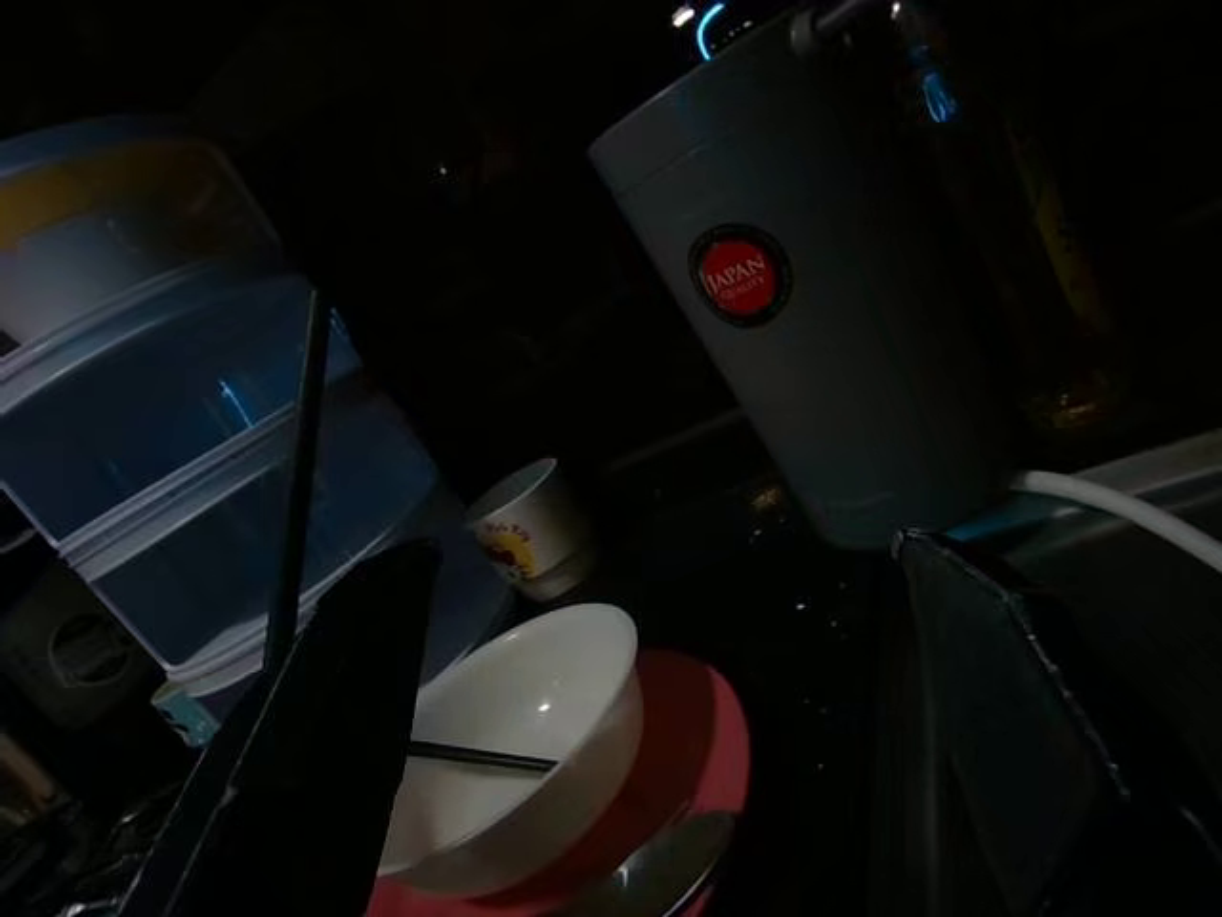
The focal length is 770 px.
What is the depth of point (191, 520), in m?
0.464
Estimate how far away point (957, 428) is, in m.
0.355
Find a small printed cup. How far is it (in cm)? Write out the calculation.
Location: (531, 533)
Opposite edges: (488, 558), (579, 512)
Span in the image = √((579 - 488)² + (558 - 512)²) = 102 px
Actual span ≈ 7.3 cm
Distance = focal length × actual span / span in the image = 770 × 7.3 / 102 = 55.1 cm
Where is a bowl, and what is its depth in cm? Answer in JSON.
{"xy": [548, 688], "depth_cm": 38.5}
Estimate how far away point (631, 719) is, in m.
0.298
